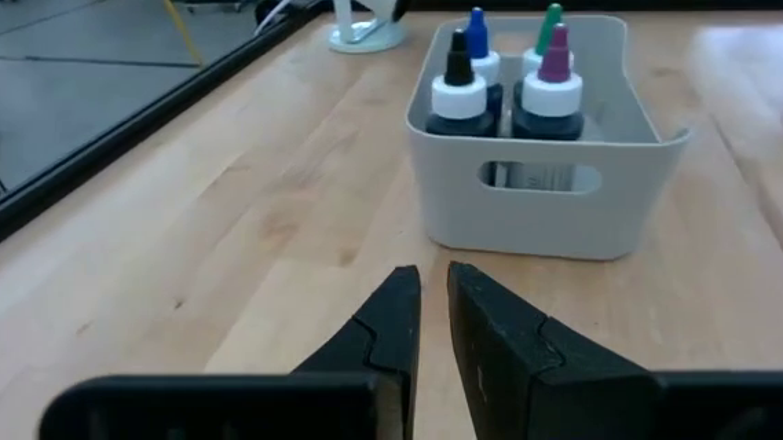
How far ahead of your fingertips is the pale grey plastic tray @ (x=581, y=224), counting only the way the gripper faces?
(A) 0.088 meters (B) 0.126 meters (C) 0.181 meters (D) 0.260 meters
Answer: B
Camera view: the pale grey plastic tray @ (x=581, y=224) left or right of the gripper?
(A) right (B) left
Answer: A
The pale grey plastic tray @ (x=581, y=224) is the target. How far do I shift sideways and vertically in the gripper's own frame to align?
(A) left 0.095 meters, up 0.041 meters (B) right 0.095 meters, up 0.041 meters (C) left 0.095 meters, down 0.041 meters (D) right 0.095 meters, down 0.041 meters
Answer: D
